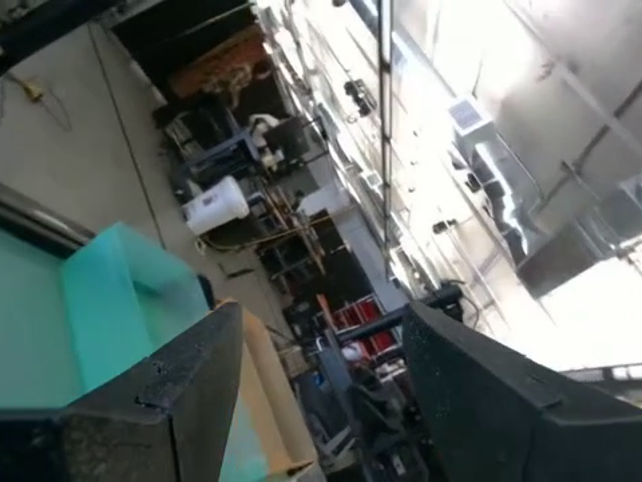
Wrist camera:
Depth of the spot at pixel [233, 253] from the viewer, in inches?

189.5 in.

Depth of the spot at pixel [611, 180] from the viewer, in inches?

108.4 in.

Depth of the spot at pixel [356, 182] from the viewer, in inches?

191.9 in.

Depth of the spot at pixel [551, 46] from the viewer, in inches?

108.9 in.

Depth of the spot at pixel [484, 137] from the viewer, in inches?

142.3 in.

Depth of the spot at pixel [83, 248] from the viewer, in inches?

14.6 in.

